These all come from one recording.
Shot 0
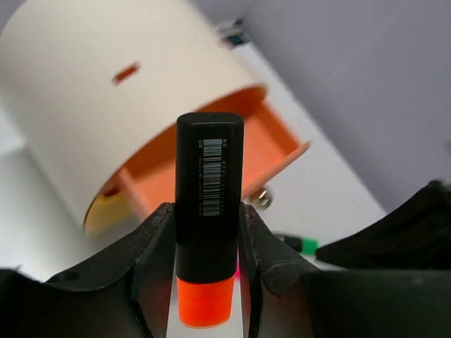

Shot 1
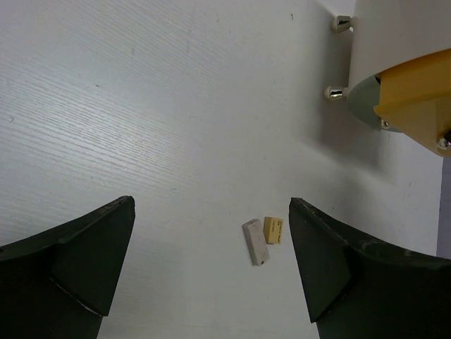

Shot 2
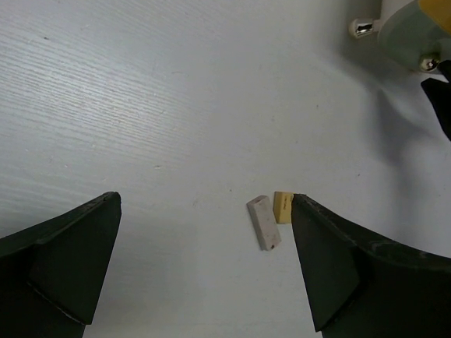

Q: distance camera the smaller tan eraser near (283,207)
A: 32.1 cm
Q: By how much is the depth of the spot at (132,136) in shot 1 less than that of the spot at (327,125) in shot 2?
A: 9.6 cm
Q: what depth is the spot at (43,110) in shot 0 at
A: 29.4 cm
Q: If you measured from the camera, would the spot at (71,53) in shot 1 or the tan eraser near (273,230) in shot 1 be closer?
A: the spot at (71,53) in shot 1
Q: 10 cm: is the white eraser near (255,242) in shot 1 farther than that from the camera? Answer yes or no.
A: yes
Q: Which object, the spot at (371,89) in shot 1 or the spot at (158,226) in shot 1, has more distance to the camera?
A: the spot at (371,89) in shot 1
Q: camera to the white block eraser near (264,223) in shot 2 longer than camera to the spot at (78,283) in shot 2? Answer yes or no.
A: yes
